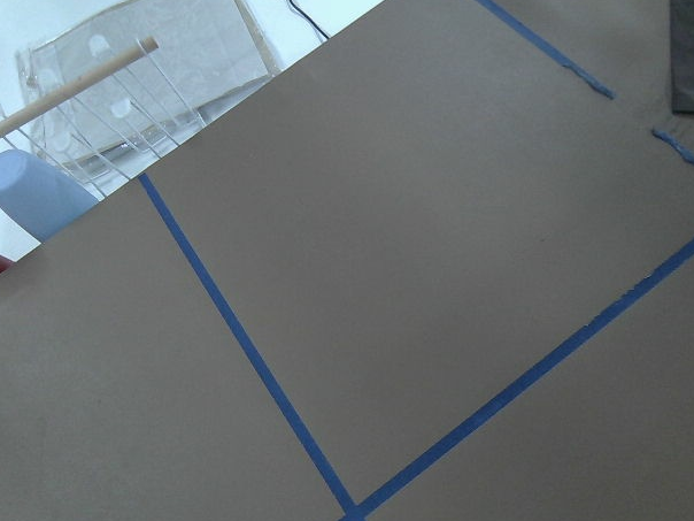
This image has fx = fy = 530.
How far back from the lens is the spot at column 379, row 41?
That's 0.575 m.
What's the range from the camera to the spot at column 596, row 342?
Approximately 0.419 m.
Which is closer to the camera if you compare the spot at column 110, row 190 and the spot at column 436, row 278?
The spot at column 436, row 278, it seems.
